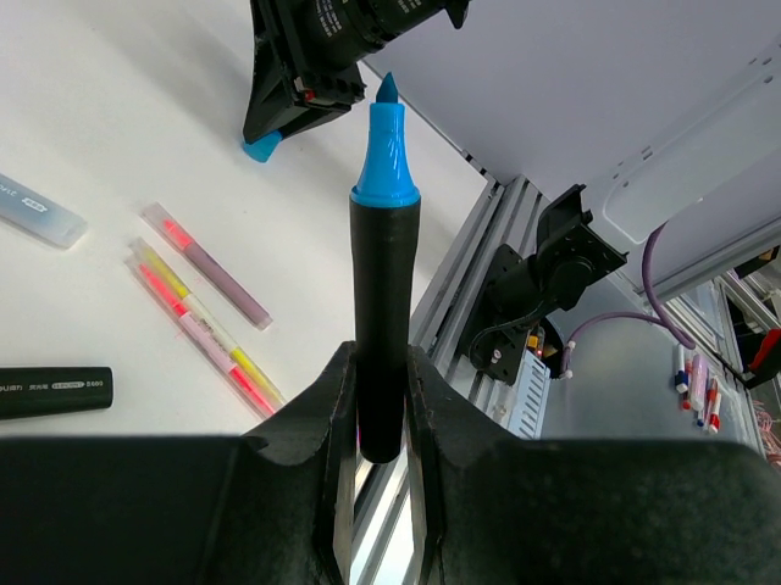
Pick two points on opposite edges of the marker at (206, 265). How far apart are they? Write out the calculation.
Physical size ≈ 12.2 cm
Endpoints: (148, 207), (267, 325)
Size in the image = √((267 − 148)² + (325 − 207)²) = 168 px
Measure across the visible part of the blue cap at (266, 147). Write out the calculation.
Physical size ≈ 3.0 cm
Endpoints: (249, 155), (279, 142)
Size in the image = √((279 − 249)² + (155 − 142)²) = 33 px
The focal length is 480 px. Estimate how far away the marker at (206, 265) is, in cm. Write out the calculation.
Distance from the camera = focal length × physical size ÷ size in the image = 480 × 12.2 ÷ 168 = 34.9 cm
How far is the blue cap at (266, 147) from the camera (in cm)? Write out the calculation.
Distance from the camera = focal length × physical size ÷ size in the image = 480 × 3.0 ÷ 33 = 43.6 cm
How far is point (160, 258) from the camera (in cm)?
32.8
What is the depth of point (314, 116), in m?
0.41
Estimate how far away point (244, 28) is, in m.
0.53
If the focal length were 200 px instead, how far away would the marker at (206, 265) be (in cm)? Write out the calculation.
Distance from the camera = focal length × physical size ÷ size in the image = 200 × 12.2 ÷ 168 = 14.5 cm
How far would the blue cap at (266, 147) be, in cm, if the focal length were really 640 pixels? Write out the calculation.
Distance from the camera = focal length × physical size ÷ size in the image = 640 × 3.0 ÷ 33 = 58.2 cm
